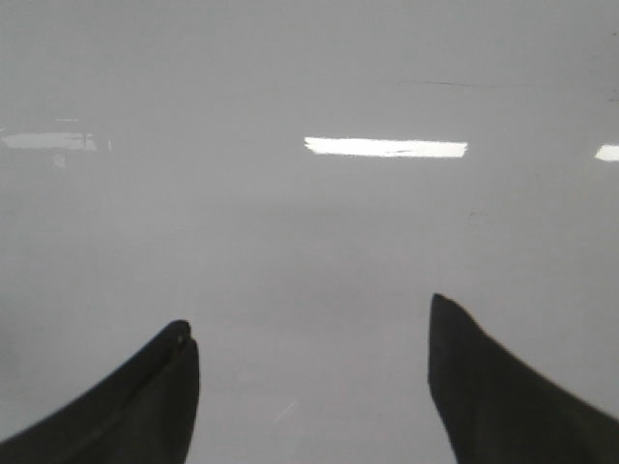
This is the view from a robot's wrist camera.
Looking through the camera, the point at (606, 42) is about 34.6 cm away.
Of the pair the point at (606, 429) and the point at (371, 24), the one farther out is the point at (371, 24).
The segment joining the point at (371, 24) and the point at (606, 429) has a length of 34.4 cm.
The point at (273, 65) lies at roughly 37.2 cm from the camera.
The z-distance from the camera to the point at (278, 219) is 38.5 cm.
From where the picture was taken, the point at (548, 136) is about 35.7 cm away.
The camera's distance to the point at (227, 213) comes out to 38.8 cm.
